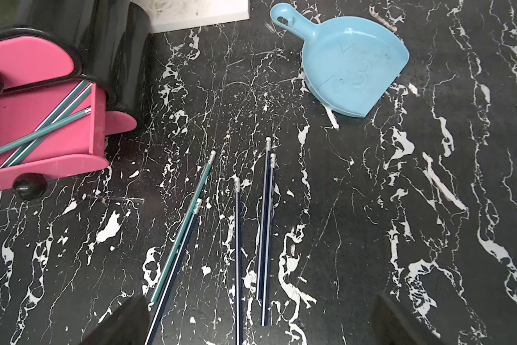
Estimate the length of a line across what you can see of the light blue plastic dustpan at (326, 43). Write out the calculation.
True span ≈ 20.4 cm
Edge pixels: (276, 4), (386, 90)
Span in the image = √((386 − 276)² + (90 − 4)²) = 140 px
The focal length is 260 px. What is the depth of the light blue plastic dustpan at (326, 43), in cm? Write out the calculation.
Distance = focal length × true span ÷ span in the image = 260 × 20.4 ÷ 140 = 37.9 cm
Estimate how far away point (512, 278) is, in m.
0.267
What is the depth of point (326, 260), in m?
0.299
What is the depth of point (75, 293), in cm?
32.9
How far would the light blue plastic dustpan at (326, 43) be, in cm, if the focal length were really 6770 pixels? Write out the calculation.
Distance = focal length × true span ÷ span in the image = 6770 × 20.4 ÷ 140 = 986.5 cm
